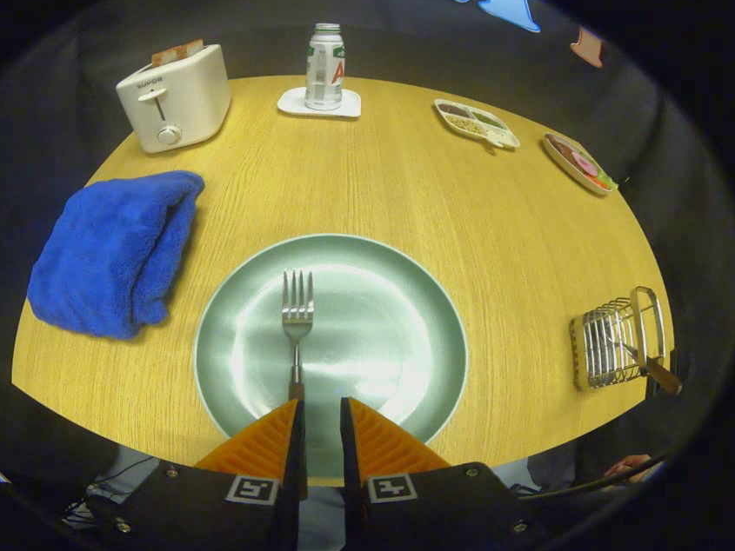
**So is the round wooden table at pixel (x=511, y=229) further from the camera than 200 mm, would you say?**
Yes

**What is the direct line distance between the pale green plate at pixel (x=424, y=316) and the surface at (x=338, y=222)? Give it in millimetres.**
130

**What's the distance from my viewpoint to the surface at (x=549, y=193)? Give it in millimetres.**
389

**In this picture, how far from the camera is the folded blue towel at pixel (x=115, y=251)? Give it in millimetres.**
142

**Identify whichever of the metal fork at pixel (x=297, y=316) and the surface at (x=363, y=212) lies farther from the camera.**
surface at (x=363, y=212)

**Is the pale green plate at pixel (x=424, y=316) less than 100 mm from the camera?**
No

